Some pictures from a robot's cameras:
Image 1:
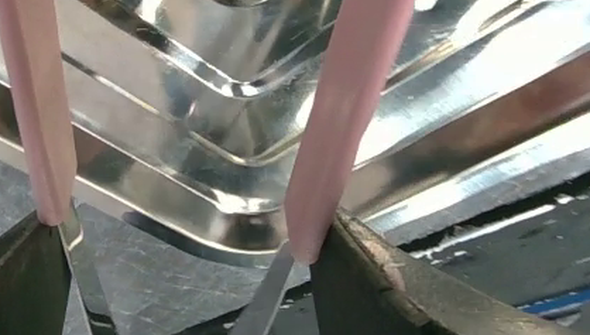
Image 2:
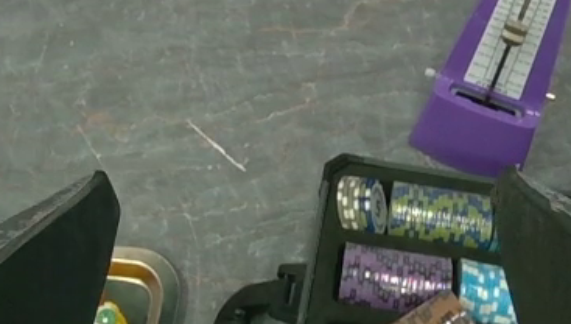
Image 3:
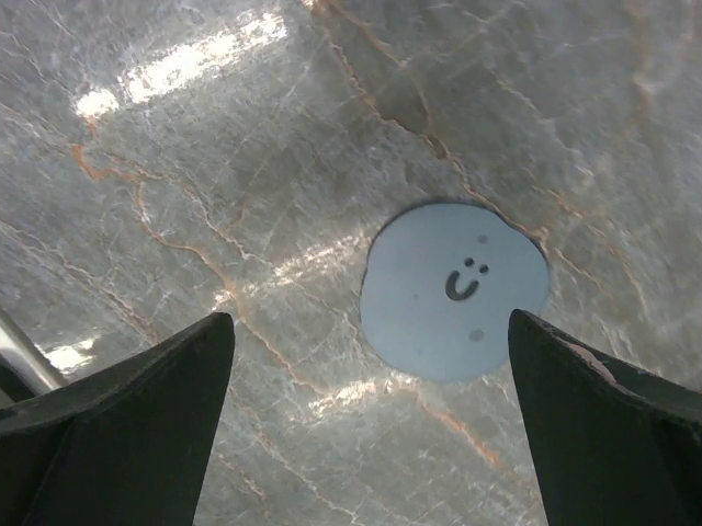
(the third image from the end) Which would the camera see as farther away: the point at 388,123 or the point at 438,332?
My answer is the point at 388,123.
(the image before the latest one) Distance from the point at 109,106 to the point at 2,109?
Approximately 8.8 centimetres.
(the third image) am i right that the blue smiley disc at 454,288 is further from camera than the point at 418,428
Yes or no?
no
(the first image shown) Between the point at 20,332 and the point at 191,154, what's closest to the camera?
It looks like the point at 20,332 is nearer.
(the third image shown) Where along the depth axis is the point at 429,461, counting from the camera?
Its depth is about 25.0 centimetres.
